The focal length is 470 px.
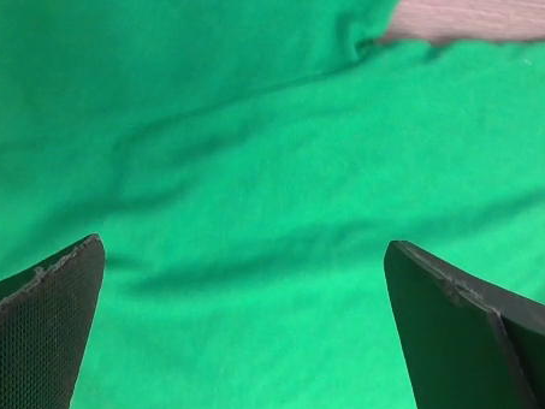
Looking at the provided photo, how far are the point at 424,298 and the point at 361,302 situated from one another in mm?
169

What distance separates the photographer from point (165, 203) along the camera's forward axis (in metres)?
0.201

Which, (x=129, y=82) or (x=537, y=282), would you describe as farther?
(x=537, y=282)

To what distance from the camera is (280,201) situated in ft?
0.750

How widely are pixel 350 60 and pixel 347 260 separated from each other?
0.353 feet

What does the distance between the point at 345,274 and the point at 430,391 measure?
15.4cm

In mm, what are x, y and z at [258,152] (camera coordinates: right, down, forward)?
(-7, -24, 214)

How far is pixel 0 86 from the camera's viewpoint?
157mm

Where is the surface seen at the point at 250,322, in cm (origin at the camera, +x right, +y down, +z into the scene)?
(-1.1, 6.1, 24.7)

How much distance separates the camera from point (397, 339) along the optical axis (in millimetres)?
312

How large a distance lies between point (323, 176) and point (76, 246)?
137 millimetres

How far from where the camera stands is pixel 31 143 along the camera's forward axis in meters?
0.167

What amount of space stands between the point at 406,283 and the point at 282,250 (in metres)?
0.115

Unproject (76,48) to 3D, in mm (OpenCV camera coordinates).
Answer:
(-70, -56, 165)

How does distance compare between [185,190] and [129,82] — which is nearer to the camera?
[129,82]

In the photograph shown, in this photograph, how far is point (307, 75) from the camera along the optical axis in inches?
8.38

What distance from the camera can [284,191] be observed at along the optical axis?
0.748ft

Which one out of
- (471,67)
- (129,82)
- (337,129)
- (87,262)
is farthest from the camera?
(471,67)

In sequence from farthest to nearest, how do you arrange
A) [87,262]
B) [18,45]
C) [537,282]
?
[537,282] > [18,45] > [87,262]

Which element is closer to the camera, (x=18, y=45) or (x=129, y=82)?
(x=18, y=45)

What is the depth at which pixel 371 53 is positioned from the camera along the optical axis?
226 millimetres

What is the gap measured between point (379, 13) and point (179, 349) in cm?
18.8

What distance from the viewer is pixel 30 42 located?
0.157 meters
